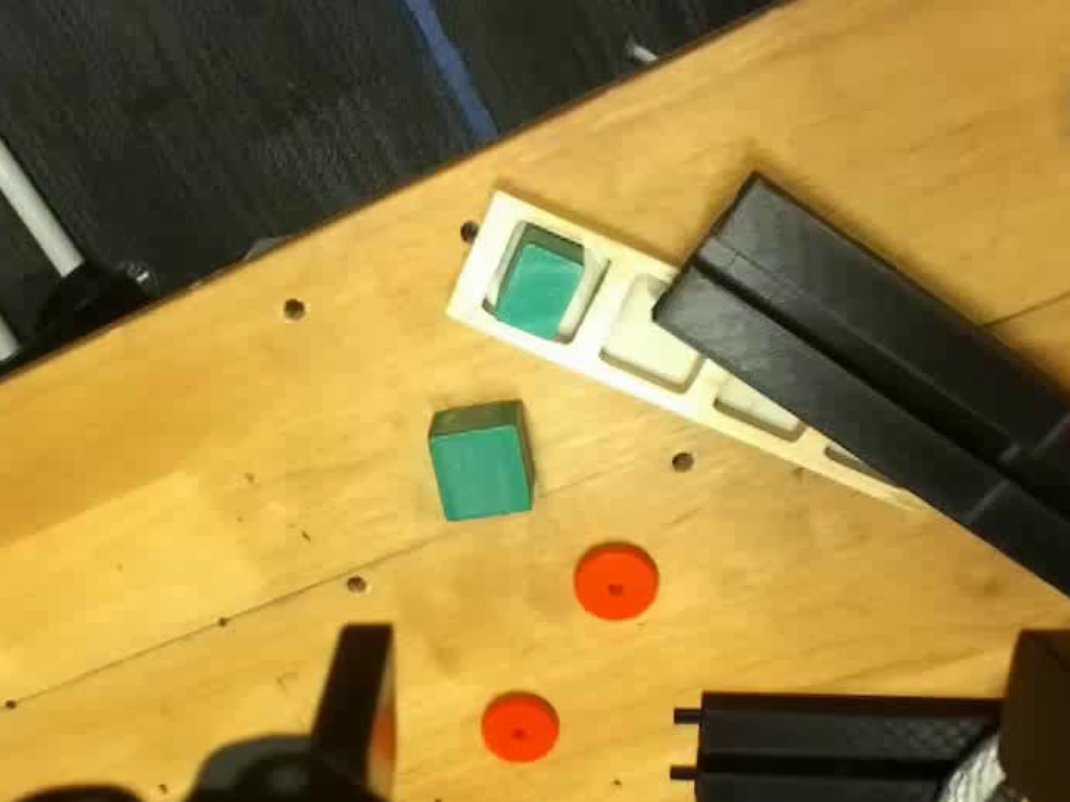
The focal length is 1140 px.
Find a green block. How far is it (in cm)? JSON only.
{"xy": [481, 461], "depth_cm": 47.2}
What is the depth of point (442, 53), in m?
1.297
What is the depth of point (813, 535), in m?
0.508
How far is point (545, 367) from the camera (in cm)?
48.0
